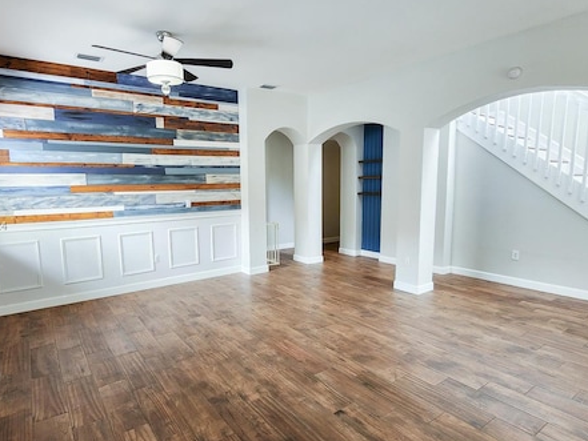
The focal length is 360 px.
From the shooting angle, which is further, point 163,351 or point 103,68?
point 103,68

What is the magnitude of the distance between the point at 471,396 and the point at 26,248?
15.3ft

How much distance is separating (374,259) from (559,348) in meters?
3.71

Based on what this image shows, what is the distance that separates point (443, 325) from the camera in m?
3.78

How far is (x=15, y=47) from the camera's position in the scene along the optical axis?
137 inches

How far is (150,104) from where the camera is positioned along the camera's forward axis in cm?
473

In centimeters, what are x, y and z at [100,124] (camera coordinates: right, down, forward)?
(-247, -122, 435)

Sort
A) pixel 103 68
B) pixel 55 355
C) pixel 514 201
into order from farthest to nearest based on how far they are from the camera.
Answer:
1. pixel 514 201
2. pixel 103 68
3. pixel 55 355

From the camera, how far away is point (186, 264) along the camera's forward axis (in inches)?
207

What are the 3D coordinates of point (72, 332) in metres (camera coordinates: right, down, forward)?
(-2.26, 1.14, 3.43)

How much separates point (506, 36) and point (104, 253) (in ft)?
16.9

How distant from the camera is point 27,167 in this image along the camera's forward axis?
12.7 feet

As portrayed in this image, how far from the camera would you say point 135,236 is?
187 inches

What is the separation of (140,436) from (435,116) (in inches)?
170

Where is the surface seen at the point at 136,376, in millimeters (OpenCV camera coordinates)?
(-1236, 1219, 2672)

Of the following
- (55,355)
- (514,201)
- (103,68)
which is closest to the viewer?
(55,355)

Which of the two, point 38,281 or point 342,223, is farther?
point 342,223

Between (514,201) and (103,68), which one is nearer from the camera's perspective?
(103,68)

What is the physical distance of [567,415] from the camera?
242cm

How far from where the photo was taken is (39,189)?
3973 millimetres

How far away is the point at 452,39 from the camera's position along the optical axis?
3.81 metres

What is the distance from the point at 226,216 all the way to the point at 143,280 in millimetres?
1584

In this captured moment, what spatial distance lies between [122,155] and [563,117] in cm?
567
